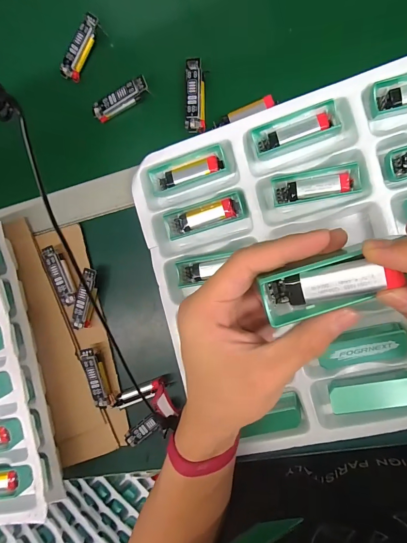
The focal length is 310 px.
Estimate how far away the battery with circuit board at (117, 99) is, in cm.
33.8
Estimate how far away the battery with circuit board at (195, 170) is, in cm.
31.4
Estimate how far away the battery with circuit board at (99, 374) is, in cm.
34.7
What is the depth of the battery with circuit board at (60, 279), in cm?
35.2
